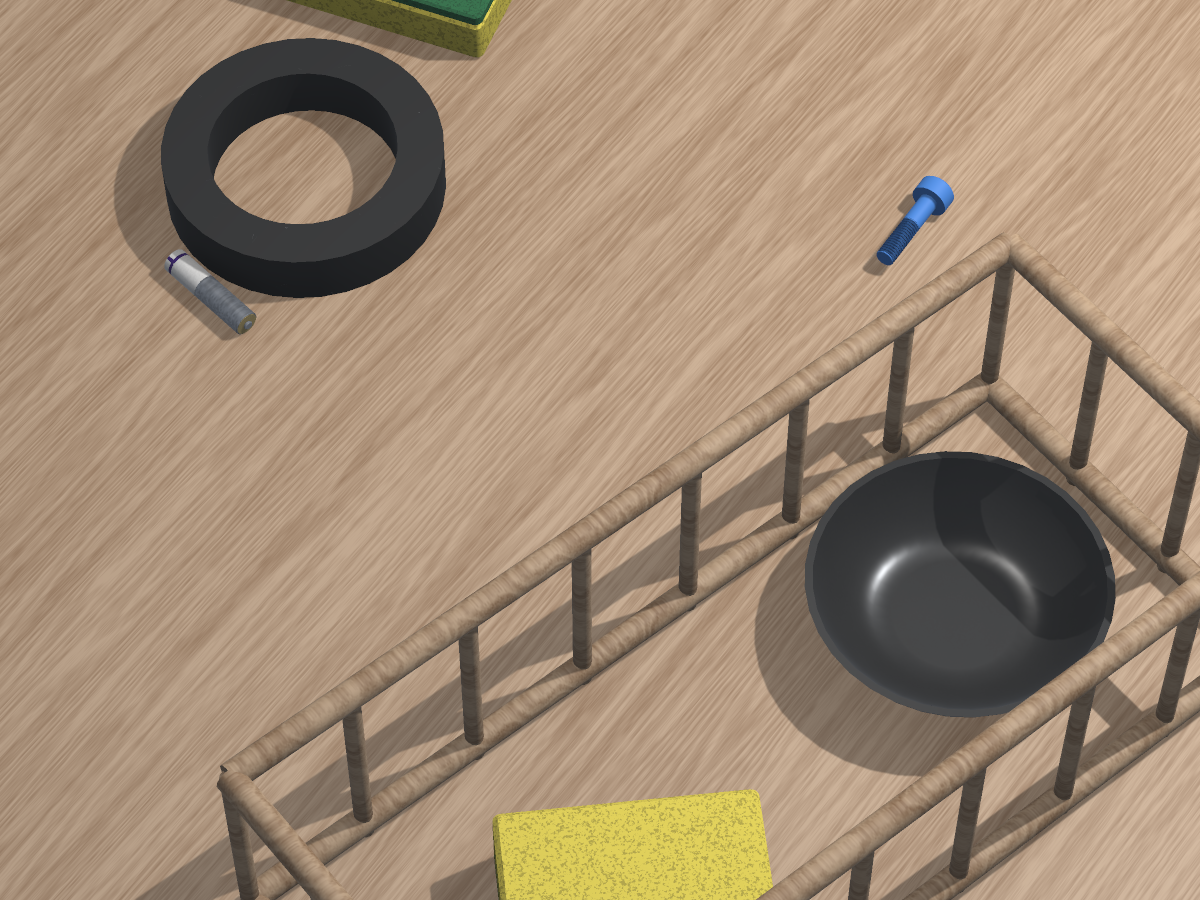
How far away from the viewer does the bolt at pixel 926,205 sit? 5.0 ft
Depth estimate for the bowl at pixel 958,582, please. 4.7 ft
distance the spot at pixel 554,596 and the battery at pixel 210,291 0.6 ft
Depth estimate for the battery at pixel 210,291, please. 4.9 ft
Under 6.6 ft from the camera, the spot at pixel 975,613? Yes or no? yes
